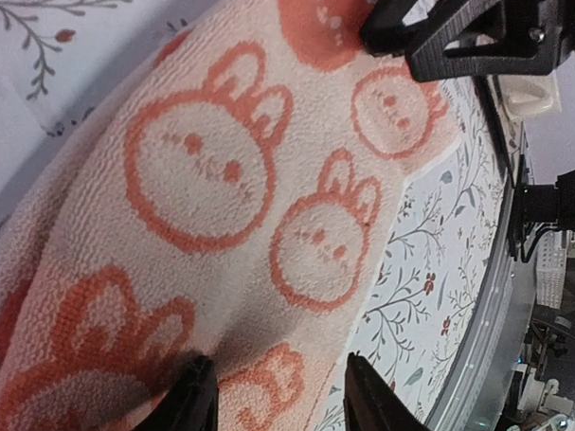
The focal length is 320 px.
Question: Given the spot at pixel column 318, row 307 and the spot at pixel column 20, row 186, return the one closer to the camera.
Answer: spot at pixel column 20, row 186

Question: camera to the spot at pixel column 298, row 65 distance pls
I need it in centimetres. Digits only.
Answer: 11.1

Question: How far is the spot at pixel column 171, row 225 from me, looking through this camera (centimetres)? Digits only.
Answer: 8.1

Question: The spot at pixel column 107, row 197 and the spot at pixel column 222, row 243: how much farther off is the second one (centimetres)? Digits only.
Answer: 2.5

